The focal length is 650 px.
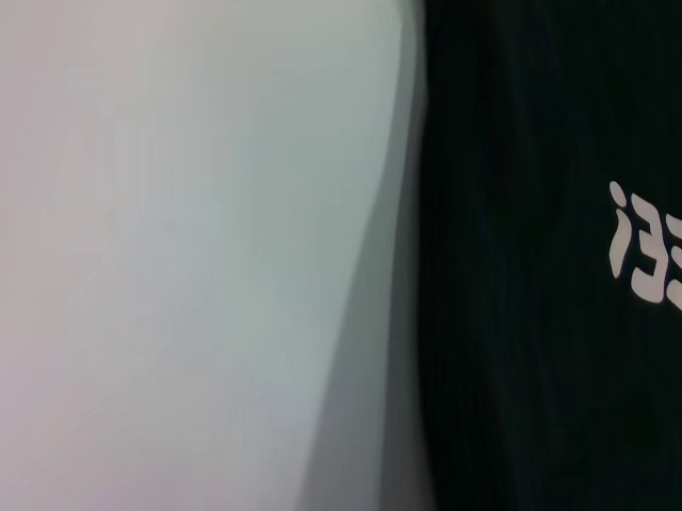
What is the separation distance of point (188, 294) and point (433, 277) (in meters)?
0.09

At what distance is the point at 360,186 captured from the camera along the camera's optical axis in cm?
20.4

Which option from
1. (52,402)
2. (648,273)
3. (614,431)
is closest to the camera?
(52,402)

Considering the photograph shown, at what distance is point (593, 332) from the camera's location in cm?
27.7

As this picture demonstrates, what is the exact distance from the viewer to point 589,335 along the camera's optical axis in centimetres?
27.4

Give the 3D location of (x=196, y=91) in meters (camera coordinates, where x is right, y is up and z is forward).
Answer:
(-0.036, 0.044, 0.169)

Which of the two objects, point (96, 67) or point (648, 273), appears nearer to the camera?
point (96, 67)

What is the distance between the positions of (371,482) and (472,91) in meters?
0.14

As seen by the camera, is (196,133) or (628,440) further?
(628,440)

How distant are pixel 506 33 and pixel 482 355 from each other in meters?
0.12

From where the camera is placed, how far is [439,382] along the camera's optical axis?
21.0cm

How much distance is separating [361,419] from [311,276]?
4.5cm

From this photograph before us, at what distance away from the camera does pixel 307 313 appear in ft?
0.60

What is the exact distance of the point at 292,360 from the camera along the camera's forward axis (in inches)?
6.92

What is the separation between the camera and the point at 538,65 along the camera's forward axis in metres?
0.28

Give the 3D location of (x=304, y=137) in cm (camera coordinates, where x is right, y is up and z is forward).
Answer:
(-0.9, 3.6, 19.2)

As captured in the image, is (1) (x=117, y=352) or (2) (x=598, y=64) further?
(2) (x=598, y=64)

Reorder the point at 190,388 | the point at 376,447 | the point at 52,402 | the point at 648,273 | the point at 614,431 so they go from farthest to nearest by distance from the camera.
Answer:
the point at 648,273 → the point at 614,431 → the point at 376,447 → the point at 190,388 → the point at 52,402

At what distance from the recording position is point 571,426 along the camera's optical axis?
0.832 ft

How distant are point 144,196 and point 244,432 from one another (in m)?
0.06

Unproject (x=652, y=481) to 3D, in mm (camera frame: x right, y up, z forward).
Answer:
(142, -99, 292)

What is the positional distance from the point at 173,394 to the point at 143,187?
49 mm

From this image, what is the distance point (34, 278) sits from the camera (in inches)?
5.33
